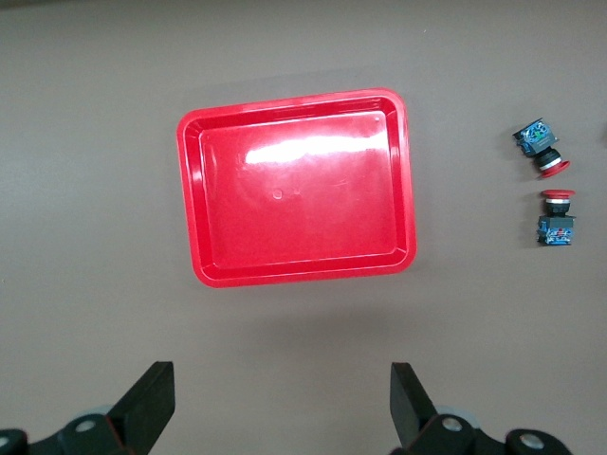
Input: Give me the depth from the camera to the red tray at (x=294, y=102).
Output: 52.2 cm
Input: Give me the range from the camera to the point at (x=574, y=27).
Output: 51.0 cm
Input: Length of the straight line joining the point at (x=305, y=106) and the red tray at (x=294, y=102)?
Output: 1.7 cm
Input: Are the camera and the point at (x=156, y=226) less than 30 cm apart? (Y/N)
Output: N
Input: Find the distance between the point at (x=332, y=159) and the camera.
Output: 54.9 cm
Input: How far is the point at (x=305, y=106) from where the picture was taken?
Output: 52.4 cm
